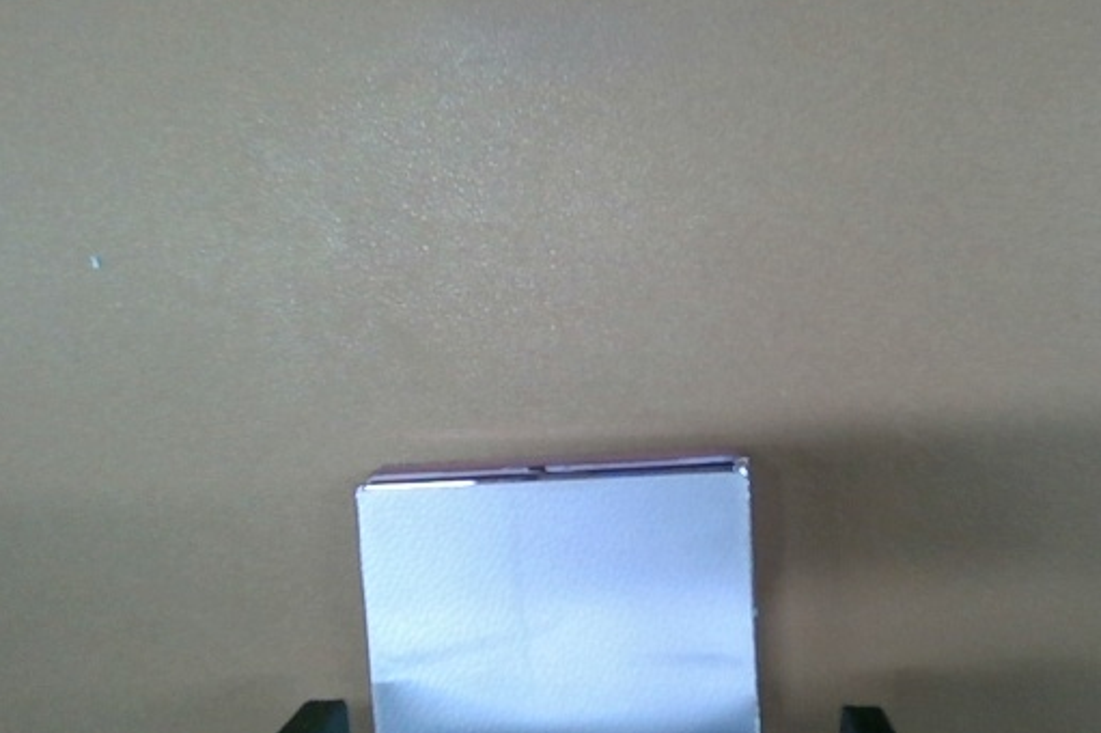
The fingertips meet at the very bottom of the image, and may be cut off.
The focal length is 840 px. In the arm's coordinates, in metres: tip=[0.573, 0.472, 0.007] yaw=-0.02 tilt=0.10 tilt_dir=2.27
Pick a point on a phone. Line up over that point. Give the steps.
Phone: pixel (561, 680)
Going straight down, the gripper lands at: (603, 727)
Gap right in the picture: about -0.007 m
Gap up in the picture: about 0.011 m
Picture right, in the arm's axes = (cos(yaw), sin(yaw)) = (cos(-0.02), sin(-0.02)) = (1.000, -0.020)
Picture up, in the arm's axes = (-sin(yaw), cos(yaw)) = (0.020, 1.000)
Move = gap right * picture right + gap up * picture up = -0.007 * (1.000, -0.020) + 0.011 * (0.020, 1.000) = (-0.007, 0.011) m
Target = tip + move = (0.573, 0.472) + (-0.007, 0.011) = (0.566, 0.483) m
Distance to move = sqrt((-0.007)^2 + 0.011^2) = 0.013 m
Lined up already (within 0.02 m)? 0.013 < 0.02, so yes
